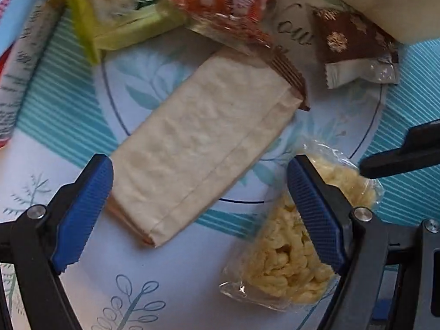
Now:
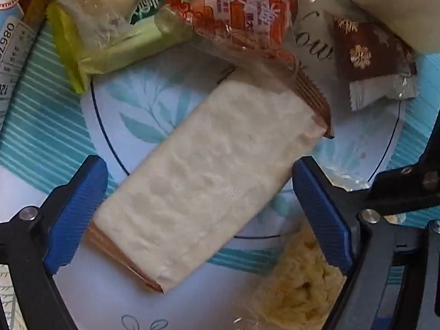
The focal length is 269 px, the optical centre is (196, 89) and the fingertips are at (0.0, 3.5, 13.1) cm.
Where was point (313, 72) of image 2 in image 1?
[293, 54]
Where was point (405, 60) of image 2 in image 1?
[386, 48]
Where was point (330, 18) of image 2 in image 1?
[310, 10]
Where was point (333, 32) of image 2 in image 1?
[313, 21]
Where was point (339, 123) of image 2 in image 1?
[317, 99]
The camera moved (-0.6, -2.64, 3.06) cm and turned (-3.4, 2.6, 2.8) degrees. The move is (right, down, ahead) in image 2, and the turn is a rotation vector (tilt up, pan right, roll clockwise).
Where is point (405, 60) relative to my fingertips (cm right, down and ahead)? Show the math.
Match in image 1: (386, 48)
Lens distortion: too large to triangulate
Estimated depth ≈ 13.5 cm
Right of the camera ≈ 13.6 cm
Down from the camera ≈ -1.9 cm
Offset = (right, down, depth) - fingertips = (13.6, -1.9, 13.5) - (0.0, 3.5, 13.1) = (13.6, -5.4, 0.4) cm
If I closed now, would that point be between the fingertips? no
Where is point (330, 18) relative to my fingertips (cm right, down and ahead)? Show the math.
Match in image 1: (310, 10)
Lens distortion: large, but it mostly cancels out here
With the camera's turn undone = (310, 10) rotated by (3.4, -2.6, -2.8) degrees = (294, -11)
Shift in x = 294 - 330 = -36 px
Pixels from centre = 294 - 196 = 98 px
Depth = (focal length * move right - pixels from centre * move ahead) / shift = (269 * (-0.6) - 98 * 3.06) / (-36) = (-161.4 - 299.88) / (-36) = -461.28 / (-36) = 12.8 cm
Right of the camera ≈ 7.2 cm
Down from the camera ≈ -3.8 cm
Offset = (right, down, depth) - fingertips = (7.2, -3.8, 12.8) - (0.0, 3.5, 13.1) = (7.2, -7.3, -0.3) cm
If I closed now, would that point be between the fingertips? no
